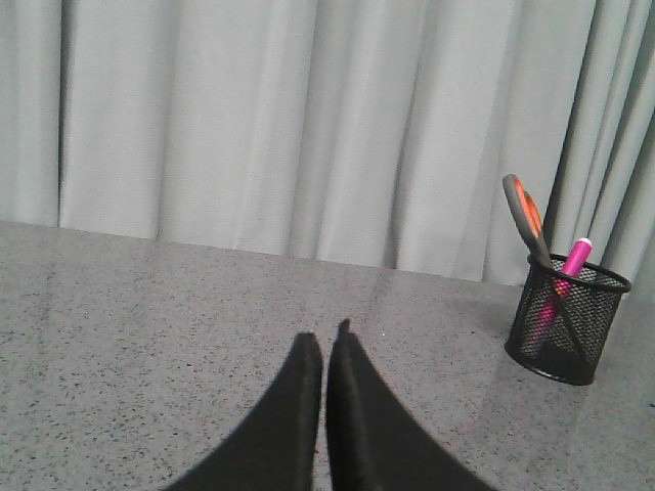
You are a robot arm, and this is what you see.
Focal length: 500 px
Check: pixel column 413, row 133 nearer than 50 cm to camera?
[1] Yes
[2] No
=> 2
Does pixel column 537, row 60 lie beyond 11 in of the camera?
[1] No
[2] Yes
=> 2
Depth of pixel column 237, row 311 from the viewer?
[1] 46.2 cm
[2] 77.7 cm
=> 1
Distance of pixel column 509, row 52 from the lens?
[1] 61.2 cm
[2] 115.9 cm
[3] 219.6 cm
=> 1
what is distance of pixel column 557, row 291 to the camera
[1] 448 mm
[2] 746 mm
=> 1
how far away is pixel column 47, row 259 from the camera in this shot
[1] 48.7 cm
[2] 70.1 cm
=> 1
